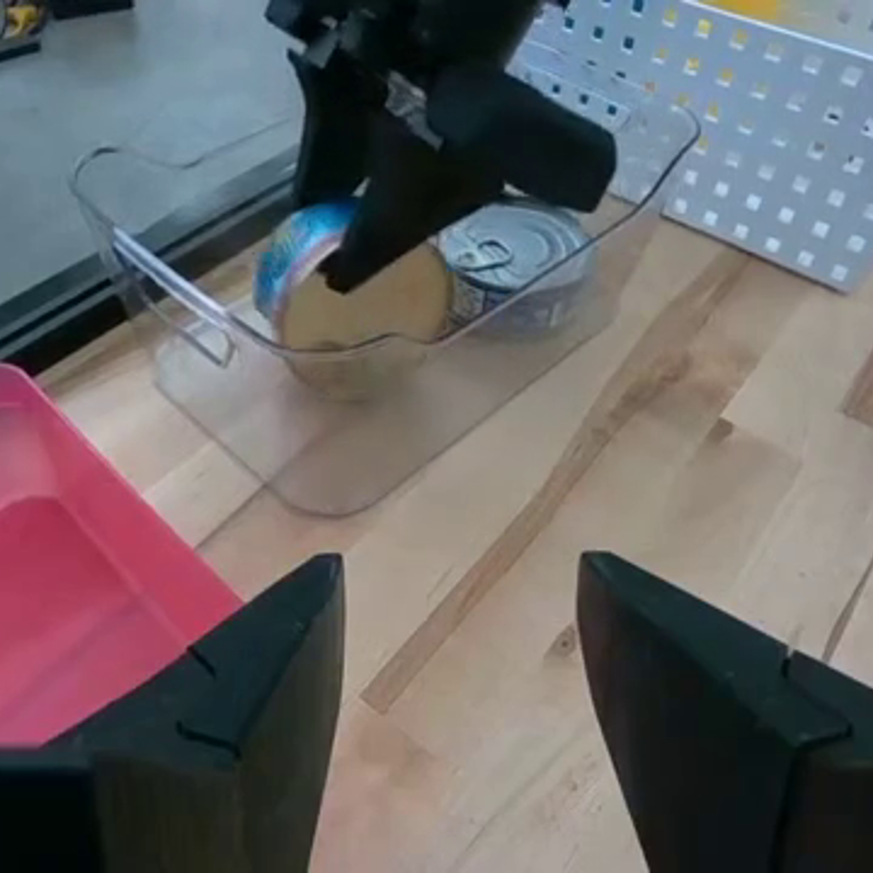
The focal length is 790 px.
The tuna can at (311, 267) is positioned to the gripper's left.
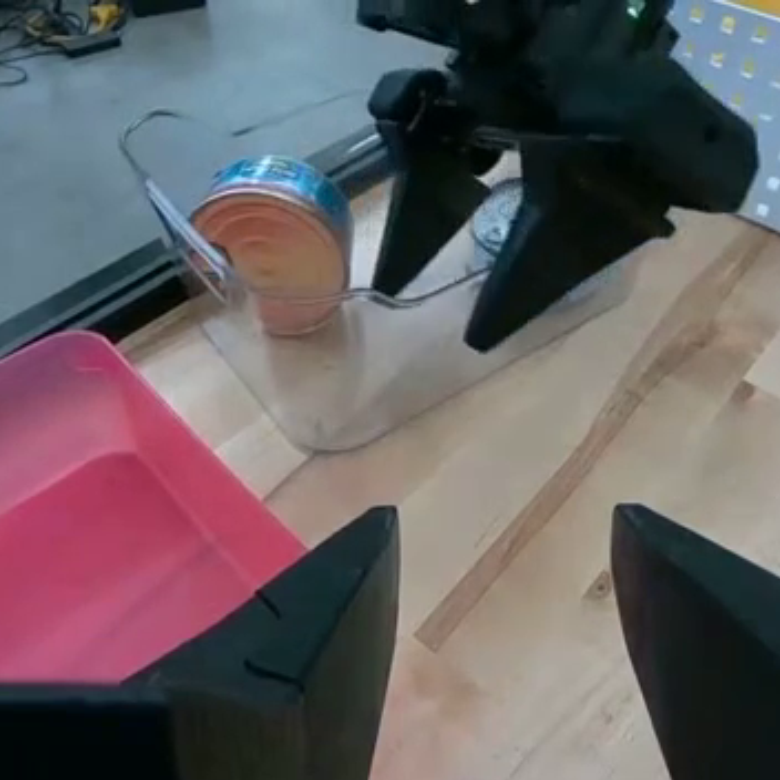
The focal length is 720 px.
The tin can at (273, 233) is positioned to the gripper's left.
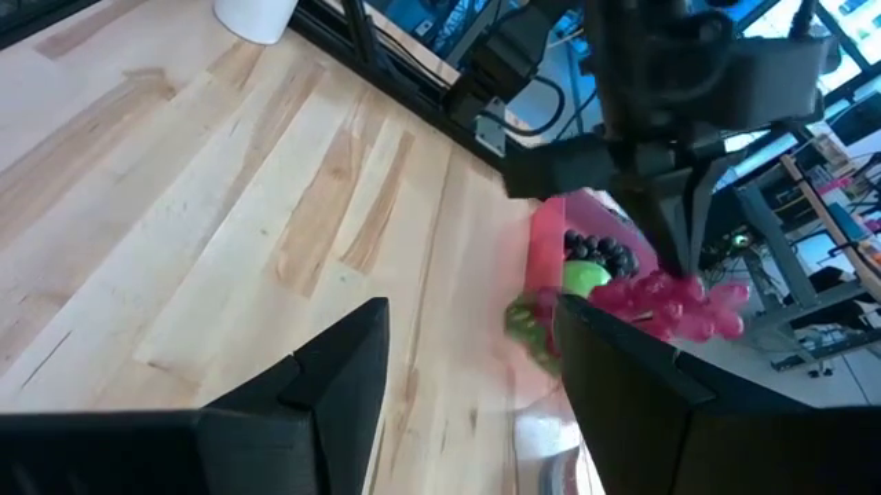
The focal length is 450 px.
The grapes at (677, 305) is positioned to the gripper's right.
